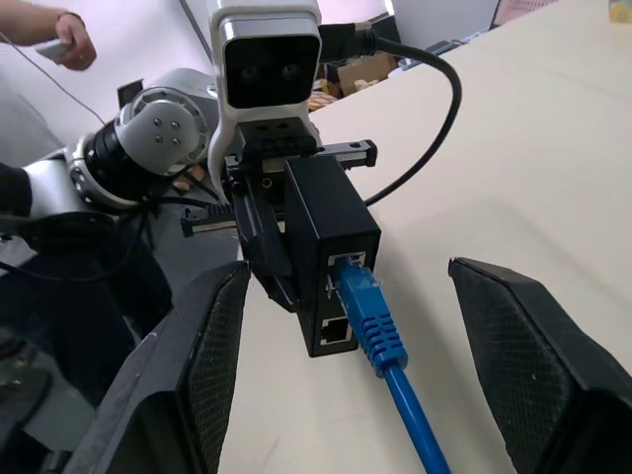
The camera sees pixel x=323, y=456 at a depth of 0.20m.
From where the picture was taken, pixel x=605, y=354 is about 0.06m away.
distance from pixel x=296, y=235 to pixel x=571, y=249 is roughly 0.18m
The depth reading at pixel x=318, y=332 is 0.14m.
